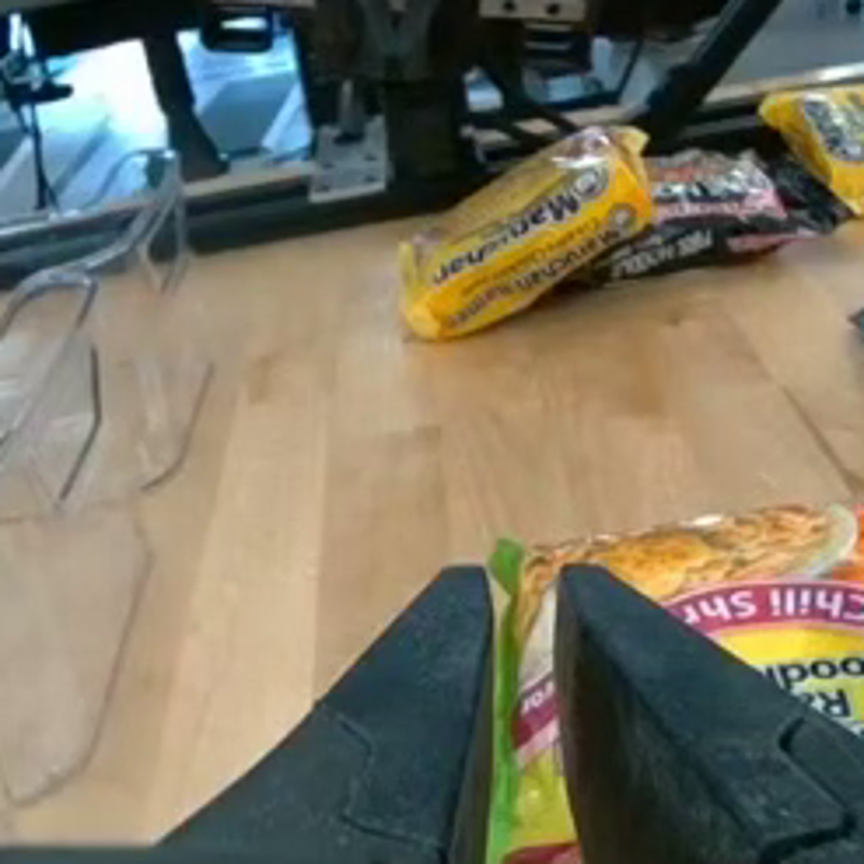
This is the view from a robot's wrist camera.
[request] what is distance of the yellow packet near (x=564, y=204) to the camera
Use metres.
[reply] 0.531 m
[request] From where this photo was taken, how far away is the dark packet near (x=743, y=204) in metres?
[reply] 0.575 m
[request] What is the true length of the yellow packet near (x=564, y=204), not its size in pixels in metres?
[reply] 0.135 m
